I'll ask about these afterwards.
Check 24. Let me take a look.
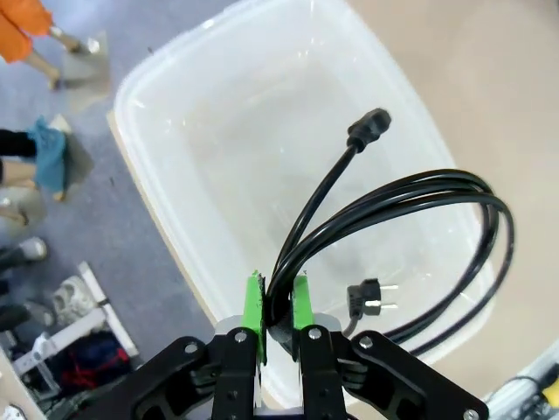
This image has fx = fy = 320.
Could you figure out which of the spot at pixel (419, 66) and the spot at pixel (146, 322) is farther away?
My answer is the spot at pixel (146, 322).
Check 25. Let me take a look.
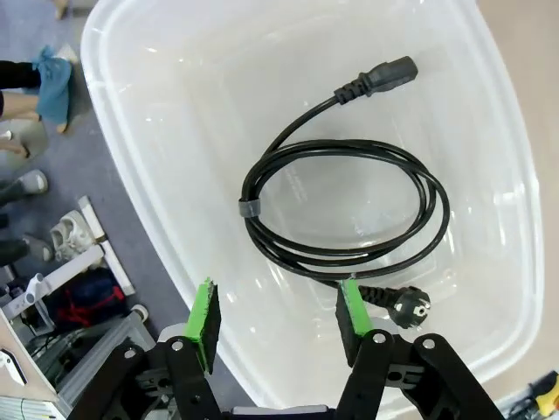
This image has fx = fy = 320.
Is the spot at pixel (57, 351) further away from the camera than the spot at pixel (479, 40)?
yes
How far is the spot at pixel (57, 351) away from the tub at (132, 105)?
About 168.4cm, straight-line.
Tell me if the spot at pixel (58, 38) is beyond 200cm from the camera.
no
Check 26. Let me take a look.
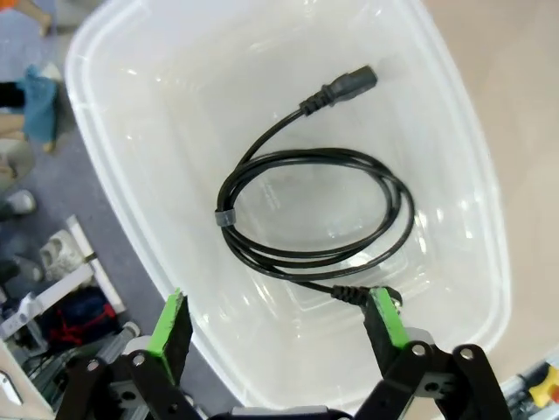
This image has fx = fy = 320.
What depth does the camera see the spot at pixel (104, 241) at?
Somewhere near 130.0cm.
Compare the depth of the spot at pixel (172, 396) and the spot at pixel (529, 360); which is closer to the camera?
It looks like the spot at pixel (172, 396) is nearer.
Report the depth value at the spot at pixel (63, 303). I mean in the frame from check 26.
Close to 125.4cm.
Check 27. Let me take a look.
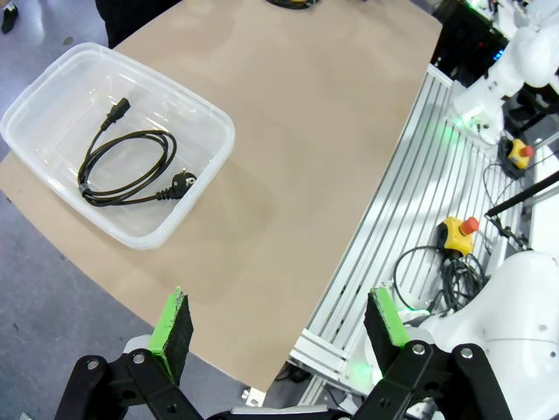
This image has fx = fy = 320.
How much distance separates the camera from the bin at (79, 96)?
The bin at (79, 96) sits about 45.9cm away.
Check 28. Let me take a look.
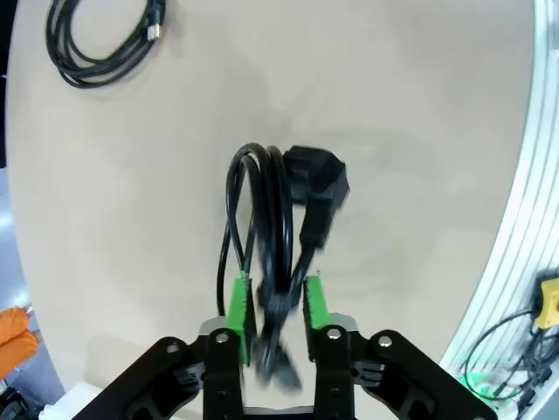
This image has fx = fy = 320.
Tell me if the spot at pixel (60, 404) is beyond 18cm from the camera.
yes
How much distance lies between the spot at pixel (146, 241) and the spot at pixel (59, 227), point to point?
The distance is about 13.4cm.
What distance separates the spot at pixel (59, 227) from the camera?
32.9cm or so.
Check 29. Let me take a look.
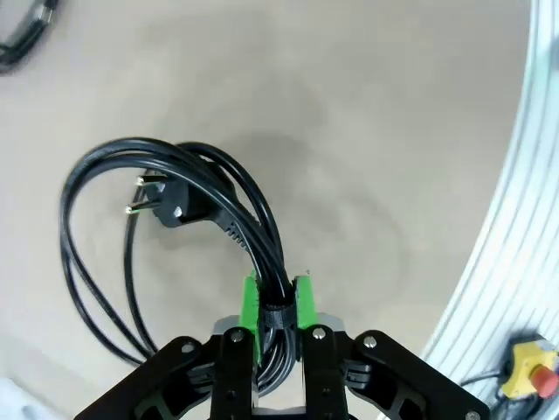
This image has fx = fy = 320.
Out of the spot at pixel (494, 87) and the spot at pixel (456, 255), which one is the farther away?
That would be the spot at pixel (456, 255).
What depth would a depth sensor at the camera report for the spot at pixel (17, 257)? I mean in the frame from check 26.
135.3cm from the camera.
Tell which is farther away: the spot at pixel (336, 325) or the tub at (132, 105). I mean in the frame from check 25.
The spot at pixel (336, 325) is deeper.
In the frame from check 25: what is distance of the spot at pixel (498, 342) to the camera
It's roughly 18.0cm from the lens.
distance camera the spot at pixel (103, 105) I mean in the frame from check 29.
Roughly 19.3cm from the viewpoint.
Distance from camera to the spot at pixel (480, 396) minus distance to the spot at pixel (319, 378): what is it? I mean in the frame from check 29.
The spot at pixel (480, 396) sits 31.3cm further back.
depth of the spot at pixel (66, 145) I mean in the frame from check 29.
The camera is 20.6cm from the spot at pixel (66, 145).
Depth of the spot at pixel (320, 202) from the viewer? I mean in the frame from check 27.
About 52.3cm.
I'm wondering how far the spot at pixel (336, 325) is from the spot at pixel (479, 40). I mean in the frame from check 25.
They're about 26.0cm apart.
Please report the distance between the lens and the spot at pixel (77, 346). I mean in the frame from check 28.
It's 40.1cm away.
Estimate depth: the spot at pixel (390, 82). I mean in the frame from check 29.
16.9cm.
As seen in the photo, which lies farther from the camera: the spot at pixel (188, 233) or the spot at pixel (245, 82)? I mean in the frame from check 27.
The spot at pixel (245, 82) is the farther one.
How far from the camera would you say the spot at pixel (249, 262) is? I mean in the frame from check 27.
Around 46.4cm.
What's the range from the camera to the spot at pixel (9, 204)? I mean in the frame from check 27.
117.3cm, roughly.
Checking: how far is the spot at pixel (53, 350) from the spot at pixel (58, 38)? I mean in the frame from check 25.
Just about 158.8cm.
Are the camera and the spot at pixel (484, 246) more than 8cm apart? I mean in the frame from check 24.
yes
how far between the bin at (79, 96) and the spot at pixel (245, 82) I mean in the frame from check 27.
It comes to 31.7cm.
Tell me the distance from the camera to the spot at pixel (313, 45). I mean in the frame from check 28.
Depth: 23.5cm.
